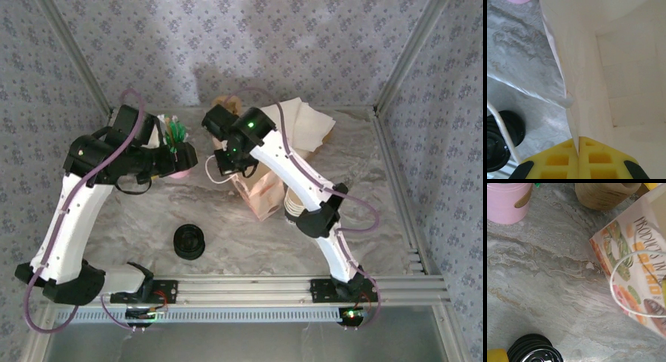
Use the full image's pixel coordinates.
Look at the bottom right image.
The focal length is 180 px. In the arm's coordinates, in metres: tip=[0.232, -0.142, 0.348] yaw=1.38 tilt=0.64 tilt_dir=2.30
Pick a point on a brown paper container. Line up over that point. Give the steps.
Brown paper container: at (604, 192)
Going straight down, the gripper lands at: (535, 312)
Offset right in the picture ≈ 0.110 m
Offset up in the picture ≈ 0.228 m
Picture right, in the arm's axes = (cos(yaw), sin(yaw)) = (cos(1.38), sin(1.38)) = (0.190, 0.982)
Picture up, in the arm's axes = (-sin(yaw), cos(yaw)) = (-0.982, 0.190)
Move = offset right × picture right + offset up × picture up = 0.110 × (0.190, 0.982) + 0.228 × (-0.982, 0.190) = (-0.203, 0.151) m
Target = tip + move = (0.232, -0.142) + (-0.203, 0.151) = (0.029, 0.009) m
Distance to move = √((-0.203)² + 0.151²) = 0.253 m
Already lined up (within 0.02 m)? 0.253 ≥ 0.02, so no
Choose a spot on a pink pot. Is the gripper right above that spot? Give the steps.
Pink pot: at (500, 198)
Going straight down, the gripper lands at: (535, 312)
Offset right in the picture ≈ -0.065 m
Offset up in the picture ≈ 0.181 m
Picture right, in the arm's axes = (cos(yaw), sin(yaw)) = (cos(1.38), sin(1.38)) = (0.190, 0.982)
Picture up, in the arm's axes = (-sin(yaw), cos(yaw)) = (-0.982, 0.190)
Move = offset right × picture right + offset up × picture up = -0.065 × (0.190, 0.982) + 0.181 × (-0.982, 0.190) = (-0.190, -0.029) m
Target = tip + move = (0.232, -0.142) + (-0.190, -0.029) = (0.042, -0.171) m
Distance to move = √((-0.190)² + (-0.029)²) = 0.192 m
Lined up (within 0.02 m)? 0.192 ≥ 0.02, so no
